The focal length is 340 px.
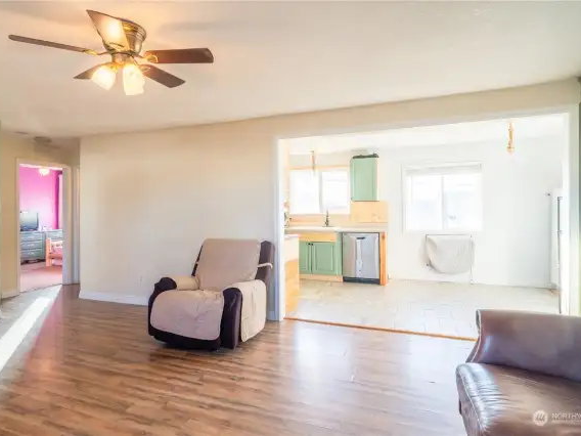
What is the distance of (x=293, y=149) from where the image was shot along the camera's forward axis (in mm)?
6211

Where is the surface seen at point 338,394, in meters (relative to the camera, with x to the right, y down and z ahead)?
(0.31, 1.17, 2.26)

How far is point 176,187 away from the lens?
169 inches

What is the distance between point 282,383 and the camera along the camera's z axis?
7.88 feet

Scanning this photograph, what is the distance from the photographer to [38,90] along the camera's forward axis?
290 centimetres

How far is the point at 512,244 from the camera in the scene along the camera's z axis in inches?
218

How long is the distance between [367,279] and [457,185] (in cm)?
224

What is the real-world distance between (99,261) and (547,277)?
22.0 ft

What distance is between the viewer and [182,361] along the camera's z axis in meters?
2.75

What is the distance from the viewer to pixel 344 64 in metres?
2.47

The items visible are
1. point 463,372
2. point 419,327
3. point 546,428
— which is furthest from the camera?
point 419,327

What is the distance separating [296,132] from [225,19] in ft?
6.39

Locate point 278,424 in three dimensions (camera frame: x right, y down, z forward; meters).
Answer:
(-0.07, 1.18, 1.94)

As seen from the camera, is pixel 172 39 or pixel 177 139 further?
pixel 177 139

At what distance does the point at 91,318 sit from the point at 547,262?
21.2 ft

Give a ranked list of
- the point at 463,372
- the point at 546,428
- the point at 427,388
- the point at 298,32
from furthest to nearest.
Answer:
the point at 427,388
the point at 298,32
the point at 463,372
the point at 546,428

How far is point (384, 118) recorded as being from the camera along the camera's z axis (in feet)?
11.2

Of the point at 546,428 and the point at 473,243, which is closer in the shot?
the point at 546,428

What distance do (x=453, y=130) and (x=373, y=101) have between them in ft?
6.67

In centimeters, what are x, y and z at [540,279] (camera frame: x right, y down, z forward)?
(388, 96, 540)

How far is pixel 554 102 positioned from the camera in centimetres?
287

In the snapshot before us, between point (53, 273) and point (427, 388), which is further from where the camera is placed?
point (53, 273)

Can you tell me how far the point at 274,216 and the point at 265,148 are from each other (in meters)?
0.78
